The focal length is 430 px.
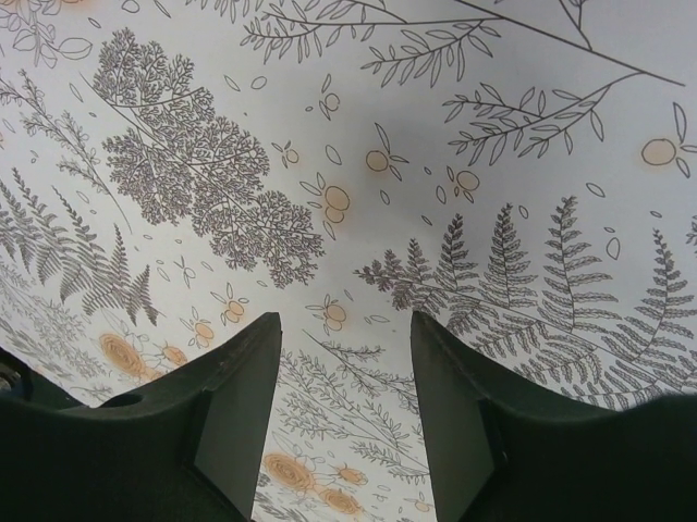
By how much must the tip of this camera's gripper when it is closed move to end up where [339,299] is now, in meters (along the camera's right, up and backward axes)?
(-0.003, 0.003, -0.052)

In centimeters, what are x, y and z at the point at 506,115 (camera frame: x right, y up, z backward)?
(5.0, 4.8, -13.5)

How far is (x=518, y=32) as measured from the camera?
0.123 meters

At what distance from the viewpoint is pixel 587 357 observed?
0.553 feet

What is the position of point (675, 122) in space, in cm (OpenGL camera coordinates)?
(9.3, 4.1, -12.0)

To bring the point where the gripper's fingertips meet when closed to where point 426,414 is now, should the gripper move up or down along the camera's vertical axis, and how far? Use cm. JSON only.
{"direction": "down", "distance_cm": 2.3}

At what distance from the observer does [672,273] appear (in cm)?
14.1

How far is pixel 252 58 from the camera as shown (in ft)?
0.513

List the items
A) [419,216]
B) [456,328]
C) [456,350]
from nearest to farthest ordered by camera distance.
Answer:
1. [456,350]
2. [419,216]
3. [456,328]

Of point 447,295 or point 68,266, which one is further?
point 68,266

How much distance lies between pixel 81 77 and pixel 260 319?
15.1cm

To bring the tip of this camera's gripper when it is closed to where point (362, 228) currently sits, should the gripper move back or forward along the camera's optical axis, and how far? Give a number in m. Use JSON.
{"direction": "forward", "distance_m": 0.028}

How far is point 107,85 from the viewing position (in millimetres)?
187

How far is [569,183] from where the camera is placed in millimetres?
138

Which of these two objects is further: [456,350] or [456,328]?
[456,328]

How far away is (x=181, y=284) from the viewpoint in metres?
0.240

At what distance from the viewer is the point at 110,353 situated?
1.028 feet

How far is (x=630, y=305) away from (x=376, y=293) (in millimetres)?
97

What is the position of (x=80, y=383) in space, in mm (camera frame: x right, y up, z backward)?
(-229, -100, -361)

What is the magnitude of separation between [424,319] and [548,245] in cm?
5.6

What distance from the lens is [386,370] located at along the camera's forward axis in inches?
8.44

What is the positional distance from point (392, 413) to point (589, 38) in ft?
0.613

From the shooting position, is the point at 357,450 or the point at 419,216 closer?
the point at 419,216

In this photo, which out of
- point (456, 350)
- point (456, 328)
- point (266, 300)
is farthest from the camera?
point (266, 300)

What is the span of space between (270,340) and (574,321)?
0.115m

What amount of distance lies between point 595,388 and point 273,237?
152 mm

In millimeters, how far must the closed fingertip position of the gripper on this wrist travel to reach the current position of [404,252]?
43
